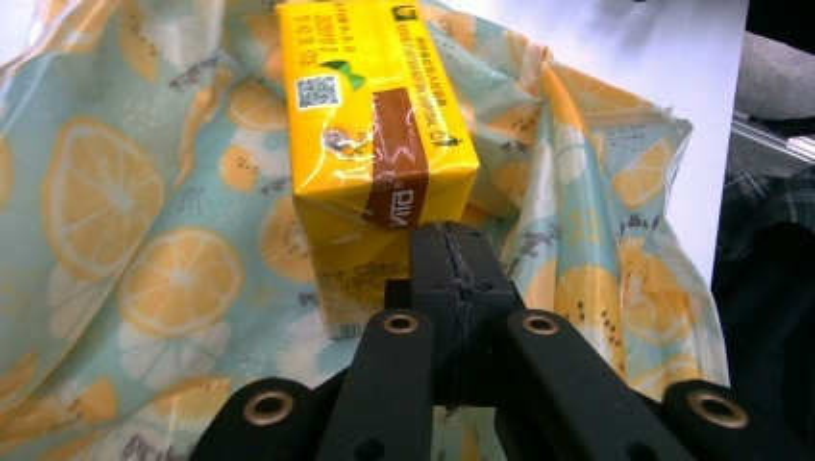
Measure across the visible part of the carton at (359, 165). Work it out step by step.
Physical size ≈ 4.5 cm
Opposite edges: (293, 171), (476, 156)
Size in pixels = √((476 − 293)² + (171 − 156)²) = 184 px
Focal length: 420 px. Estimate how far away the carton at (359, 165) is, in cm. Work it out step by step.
Depth = focal length × physical size ÷ size in pixels = 420 × 4.5 ÷ 184 = 10.3 cm
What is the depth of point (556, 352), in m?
0.064
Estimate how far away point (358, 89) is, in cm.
11.1
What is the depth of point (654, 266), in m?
0.154
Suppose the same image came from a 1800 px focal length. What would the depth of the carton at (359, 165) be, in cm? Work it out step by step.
Depth = focal length × physical size ÷ size in pixels = 1800 × 4.5 ÷ 184 = 44.0 cm
